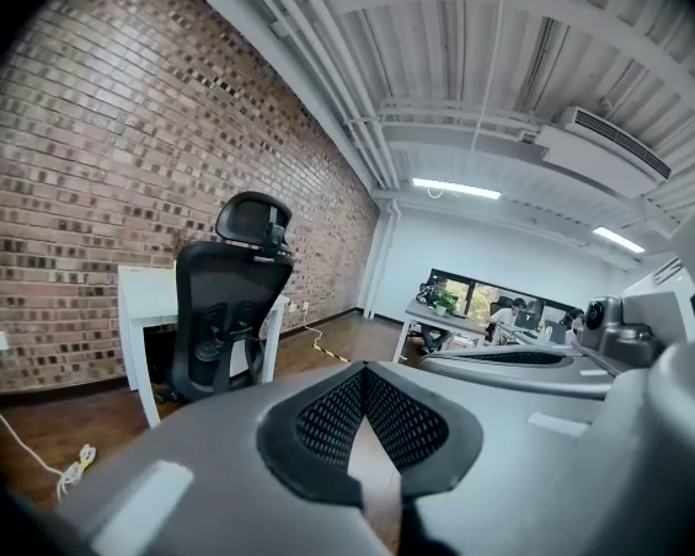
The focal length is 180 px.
Q1. Give me the direct distance from the chair at (x=226, y=311) to the spot at pixel (x=454, y=202).
A1. About 11.3 ft, straight-line.

Q2. please estimate depth for the spot at pixel (x=327, y=278)
A2. Estimated at 8.9 ft.

Q3. What distance separates the chair at (x=226, y=311) from the camera?
A3. Depth: 2.2 ft.

